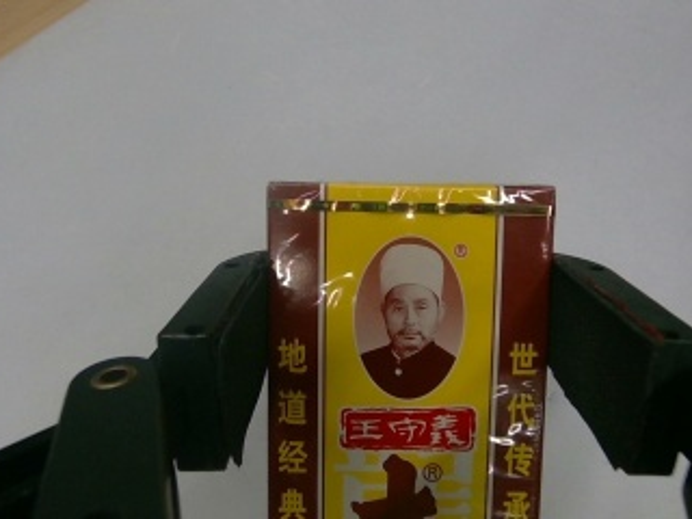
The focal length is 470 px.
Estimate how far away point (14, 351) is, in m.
0.172
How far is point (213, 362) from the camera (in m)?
0.066
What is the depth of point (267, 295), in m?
0.088
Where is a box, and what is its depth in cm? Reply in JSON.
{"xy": [414, 264], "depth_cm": 8.7}
